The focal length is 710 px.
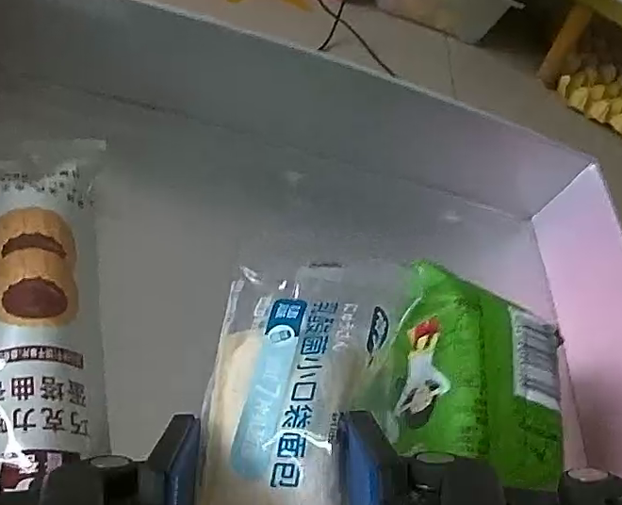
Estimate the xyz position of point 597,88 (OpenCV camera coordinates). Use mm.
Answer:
(495, -283, 1116)

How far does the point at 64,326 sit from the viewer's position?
0.153 meters

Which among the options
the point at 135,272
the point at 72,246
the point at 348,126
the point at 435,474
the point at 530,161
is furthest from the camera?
the point at 530,161

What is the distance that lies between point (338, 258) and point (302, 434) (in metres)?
0.108

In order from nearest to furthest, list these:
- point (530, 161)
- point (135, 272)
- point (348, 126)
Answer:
point (135, 272) < point (348, 126) < point (530, 161)

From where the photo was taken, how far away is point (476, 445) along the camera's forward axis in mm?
170

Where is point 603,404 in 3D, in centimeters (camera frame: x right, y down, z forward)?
(11.1, 5.6, 24.4)

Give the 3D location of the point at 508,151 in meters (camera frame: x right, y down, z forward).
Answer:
(0.080, -0.041, 0.273)

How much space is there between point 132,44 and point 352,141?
0.293 feet

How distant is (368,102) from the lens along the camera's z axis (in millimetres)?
247

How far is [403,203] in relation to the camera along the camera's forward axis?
0.273 meters

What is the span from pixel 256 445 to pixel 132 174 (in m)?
0.113

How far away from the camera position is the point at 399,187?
0.275 metres

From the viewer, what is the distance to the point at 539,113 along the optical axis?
104.3cm

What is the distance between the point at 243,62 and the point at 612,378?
0.175m

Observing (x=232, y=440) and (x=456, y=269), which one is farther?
(x=456, y=269)

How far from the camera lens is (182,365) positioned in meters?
0.196

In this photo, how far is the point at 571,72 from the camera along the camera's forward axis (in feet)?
3.621

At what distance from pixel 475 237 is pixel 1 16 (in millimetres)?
198

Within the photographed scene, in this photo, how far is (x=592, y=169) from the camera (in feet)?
0.912

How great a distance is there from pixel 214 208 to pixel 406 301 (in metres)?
0.073

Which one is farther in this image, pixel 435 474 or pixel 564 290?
pixel 564 290

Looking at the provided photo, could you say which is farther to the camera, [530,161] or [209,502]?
[530,161]
